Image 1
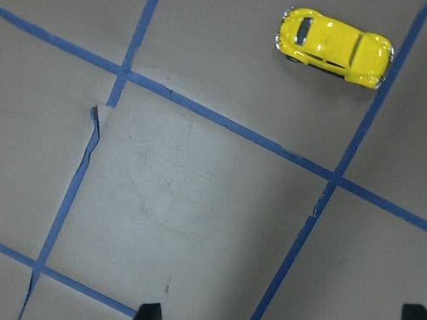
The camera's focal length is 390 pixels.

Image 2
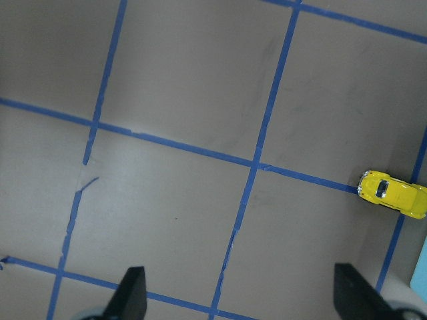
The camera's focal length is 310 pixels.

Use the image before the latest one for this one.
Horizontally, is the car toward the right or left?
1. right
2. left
1

